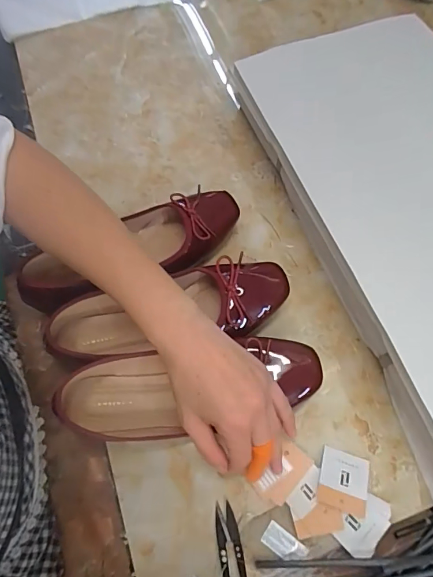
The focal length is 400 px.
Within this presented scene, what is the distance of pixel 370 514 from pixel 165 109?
0.564 m

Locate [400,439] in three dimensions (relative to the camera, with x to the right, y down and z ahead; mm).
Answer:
(180, 148, 392)

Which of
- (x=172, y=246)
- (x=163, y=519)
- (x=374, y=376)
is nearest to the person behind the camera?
(x=163, y=519)

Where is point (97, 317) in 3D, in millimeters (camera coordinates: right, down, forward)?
(-126, 30, 424)

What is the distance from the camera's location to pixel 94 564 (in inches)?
14.17

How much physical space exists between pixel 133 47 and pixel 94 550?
677 millimetres

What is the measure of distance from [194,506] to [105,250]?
0.818 feet

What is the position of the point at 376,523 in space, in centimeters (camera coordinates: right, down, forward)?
(14.2, 21.0, 35.7)

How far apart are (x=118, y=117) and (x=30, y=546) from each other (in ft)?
1.734

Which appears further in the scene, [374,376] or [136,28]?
[136,28]

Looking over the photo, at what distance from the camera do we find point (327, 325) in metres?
0.438

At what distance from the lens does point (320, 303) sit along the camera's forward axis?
45.1cm

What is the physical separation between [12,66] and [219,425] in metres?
0.670

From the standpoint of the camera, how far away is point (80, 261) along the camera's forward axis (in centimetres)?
33.2

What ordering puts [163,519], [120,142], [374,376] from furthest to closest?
1. [120,142]
2. [374,376]
3. [163,519]

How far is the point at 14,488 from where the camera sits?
1.135 ft

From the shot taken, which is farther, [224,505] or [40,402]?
[40,402]

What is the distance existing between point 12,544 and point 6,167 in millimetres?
340

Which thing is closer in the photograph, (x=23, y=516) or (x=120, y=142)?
(x=23, y=516)

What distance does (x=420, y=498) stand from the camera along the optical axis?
1.216ft

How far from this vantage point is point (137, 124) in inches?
22.43

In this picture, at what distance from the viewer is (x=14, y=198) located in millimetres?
334

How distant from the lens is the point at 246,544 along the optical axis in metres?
0.358
